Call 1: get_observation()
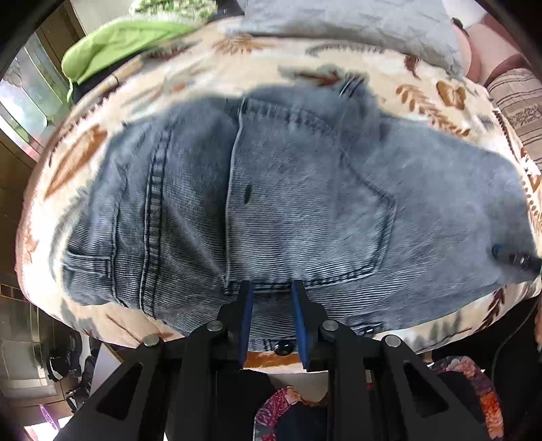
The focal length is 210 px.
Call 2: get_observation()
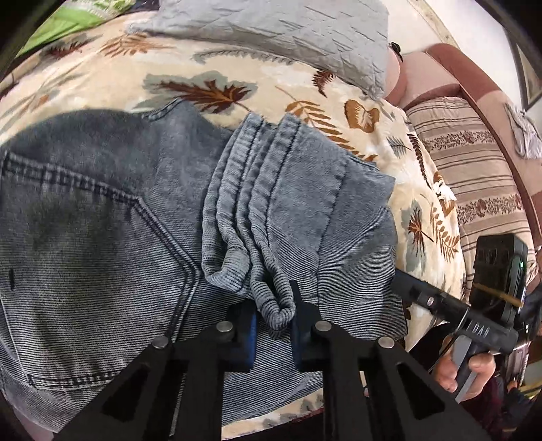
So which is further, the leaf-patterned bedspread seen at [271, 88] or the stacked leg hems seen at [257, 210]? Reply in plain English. It's the leaf-patterned bedspread.
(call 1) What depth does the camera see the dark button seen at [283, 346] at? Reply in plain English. I'd estimate 4.2 inches.
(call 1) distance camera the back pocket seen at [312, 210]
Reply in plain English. It's 4.7 inches away.
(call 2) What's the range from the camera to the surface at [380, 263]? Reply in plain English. Around 6.4 inches.
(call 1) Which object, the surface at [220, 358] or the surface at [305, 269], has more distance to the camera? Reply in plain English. The surface at [305, 269], I'd say.
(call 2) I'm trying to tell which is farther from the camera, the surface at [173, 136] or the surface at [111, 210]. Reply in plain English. The surface at [173, 136] lies farther out.
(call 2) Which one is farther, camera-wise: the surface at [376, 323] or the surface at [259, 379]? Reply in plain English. The more distant is the surface at [376, 323].
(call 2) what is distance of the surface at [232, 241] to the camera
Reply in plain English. About 4.5 inches from the camera.
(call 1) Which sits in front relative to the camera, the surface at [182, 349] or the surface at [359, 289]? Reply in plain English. Closer: the surface at [182, 349]
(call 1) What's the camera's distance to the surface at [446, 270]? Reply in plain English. Roughly 4.2 inches.
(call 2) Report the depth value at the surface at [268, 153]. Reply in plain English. I'd estimate 5.6 inches.
